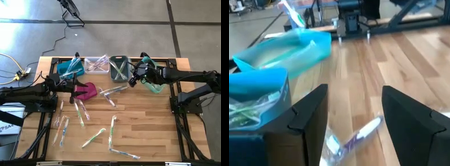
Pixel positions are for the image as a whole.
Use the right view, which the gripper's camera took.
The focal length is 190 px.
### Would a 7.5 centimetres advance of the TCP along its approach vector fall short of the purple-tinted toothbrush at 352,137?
yes

